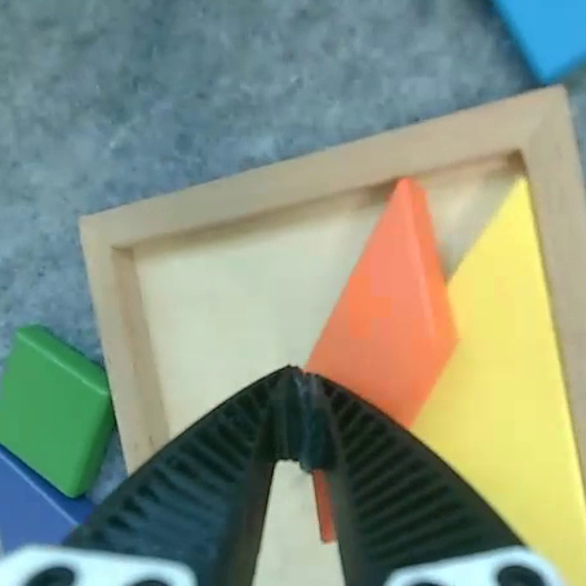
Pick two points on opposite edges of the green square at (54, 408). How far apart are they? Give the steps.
Real span: about 4.3 cm
Opposite edges: (35, 470), (74, 349)
Apparent span = sqrt((74 - 35)^2 + (470 - 349)^2) = 127 px
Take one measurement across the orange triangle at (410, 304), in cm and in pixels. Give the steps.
Real span: about 2.5 cm
Opposite edges: (351, 274), (453, 326)
Apparent span = sqrt((453 - 351)^2 + (326 - 274)^2) = 114 px
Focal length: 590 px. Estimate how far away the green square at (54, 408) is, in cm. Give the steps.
Depth = focal length * real span / apparent span = 590 * 4.3 / 127 = 20.0 cm
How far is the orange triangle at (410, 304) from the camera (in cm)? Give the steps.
Depth = focal length * real span / apparent span = 590 * 2.5 / 114 = 12.9 cm
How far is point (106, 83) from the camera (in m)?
0.173
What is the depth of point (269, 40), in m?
0.150
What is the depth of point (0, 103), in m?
0.192
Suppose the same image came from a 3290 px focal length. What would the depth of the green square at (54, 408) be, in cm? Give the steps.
Depth = focal length * real span / apparent span = 3290 * 4.3 / 127 = 111.4 cm
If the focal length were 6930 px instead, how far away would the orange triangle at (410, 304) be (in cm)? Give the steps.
Depth = focal length * real span / apparent span = 6930 * 2.5 / 114 = 152.0 cm
